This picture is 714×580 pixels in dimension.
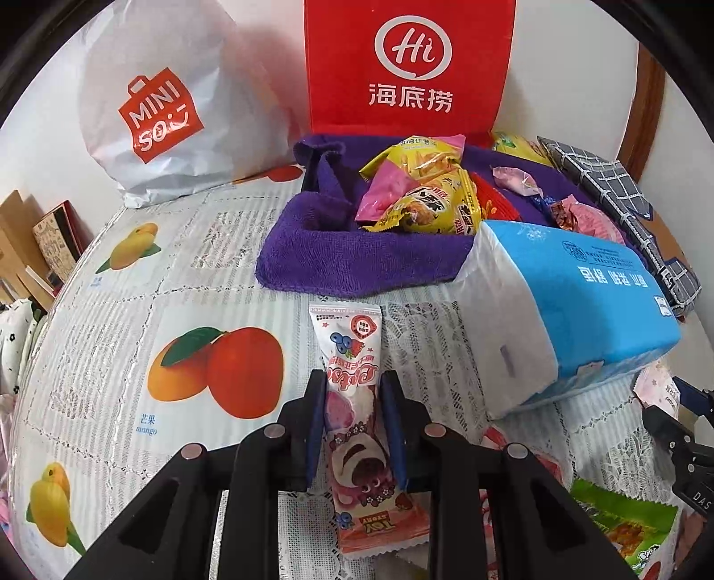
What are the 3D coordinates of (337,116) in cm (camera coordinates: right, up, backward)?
(-1.7, 21.5, -24.9)

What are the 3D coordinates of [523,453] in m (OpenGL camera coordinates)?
(0.050, -0.042, -0.060)

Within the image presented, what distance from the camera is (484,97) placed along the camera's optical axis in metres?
0.216

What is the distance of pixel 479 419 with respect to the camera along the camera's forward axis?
0.114 meters

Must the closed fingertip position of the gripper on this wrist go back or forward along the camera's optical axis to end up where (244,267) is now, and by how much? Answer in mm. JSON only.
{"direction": "forward", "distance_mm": 44}

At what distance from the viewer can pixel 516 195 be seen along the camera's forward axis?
0.255m

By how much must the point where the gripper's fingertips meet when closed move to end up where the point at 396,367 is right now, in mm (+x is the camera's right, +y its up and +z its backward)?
(22, 7, -1)

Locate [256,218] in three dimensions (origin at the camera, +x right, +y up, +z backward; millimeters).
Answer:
(-81, 77, -213)

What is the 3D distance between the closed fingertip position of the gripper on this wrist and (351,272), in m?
0.056

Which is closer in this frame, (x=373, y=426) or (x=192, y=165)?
(x=373, y=426)

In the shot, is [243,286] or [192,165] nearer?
[243,286]

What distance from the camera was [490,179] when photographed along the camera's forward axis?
0.880 feet

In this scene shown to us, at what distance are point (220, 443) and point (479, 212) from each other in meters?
0.202

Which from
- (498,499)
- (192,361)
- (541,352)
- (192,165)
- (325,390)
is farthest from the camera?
(192,165)

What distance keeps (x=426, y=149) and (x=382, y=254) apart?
0.323 feet

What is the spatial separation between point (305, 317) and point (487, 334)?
0.096 metres

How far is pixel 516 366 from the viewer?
96 millimetres

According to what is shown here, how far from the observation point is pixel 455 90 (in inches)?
8.47

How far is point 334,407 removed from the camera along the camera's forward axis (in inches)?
3.94

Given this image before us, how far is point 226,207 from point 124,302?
0.128 meters

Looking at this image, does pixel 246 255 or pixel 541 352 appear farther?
pixel 246 255

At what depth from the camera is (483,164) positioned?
27.3 cm

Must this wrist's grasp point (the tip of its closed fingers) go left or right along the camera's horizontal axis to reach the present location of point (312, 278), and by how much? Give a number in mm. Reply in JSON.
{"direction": "left", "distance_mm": 22}

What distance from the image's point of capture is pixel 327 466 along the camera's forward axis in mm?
99

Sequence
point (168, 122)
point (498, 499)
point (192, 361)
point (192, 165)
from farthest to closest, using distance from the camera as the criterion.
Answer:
1. point (192, 165)
2. point (168, 122)
3. point (192, 361)
4. point (498, 499)

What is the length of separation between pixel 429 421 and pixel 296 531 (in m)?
0.071

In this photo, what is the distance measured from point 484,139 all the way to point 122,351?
414mm
